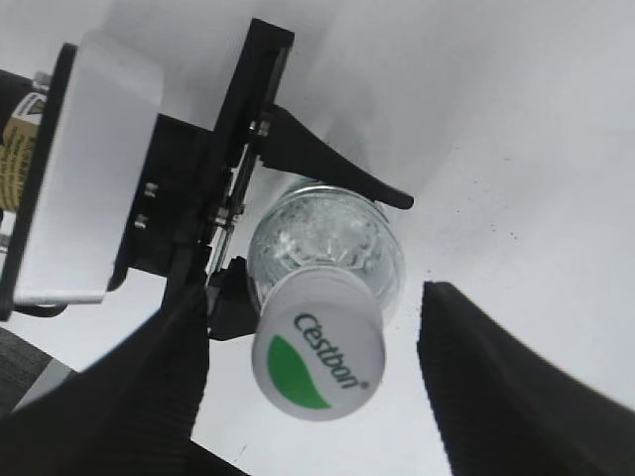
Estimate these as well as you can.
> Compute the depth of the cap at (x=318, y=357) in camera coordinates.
0.117m
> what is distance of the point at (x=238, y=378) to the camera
0.310m
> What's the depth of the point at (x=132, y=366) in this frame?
0.082m
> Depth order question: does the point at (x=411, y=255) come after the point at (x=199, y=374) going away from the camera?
yes
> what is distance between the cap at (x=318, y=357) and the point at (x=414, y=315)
0.180m
